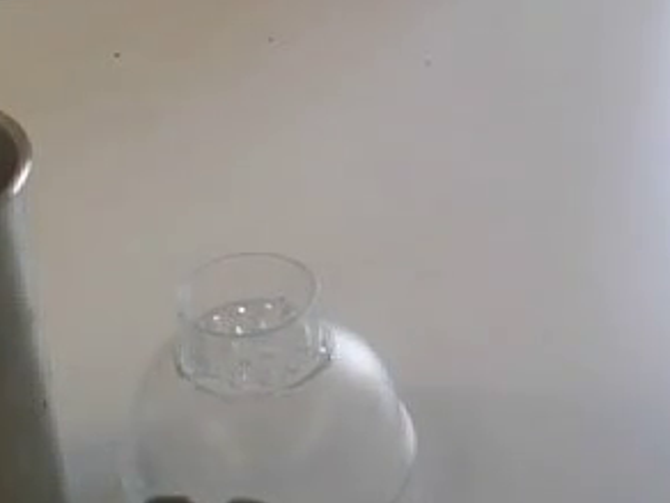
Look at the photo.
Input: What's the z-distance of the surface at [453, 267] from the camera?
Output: That's 44.9 cm.
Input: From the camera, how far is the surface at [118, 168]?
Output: I'd estimate 53.4 cm.
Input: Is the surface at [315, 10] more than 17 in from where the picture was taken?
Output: Yep.
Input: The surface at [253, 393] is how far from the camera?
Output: Close to 31.4 cm.
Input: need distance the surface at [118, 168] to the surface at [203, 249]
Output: Close to 8.8 cm.
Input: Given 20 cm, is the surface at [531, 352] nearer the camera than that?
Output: Nope.
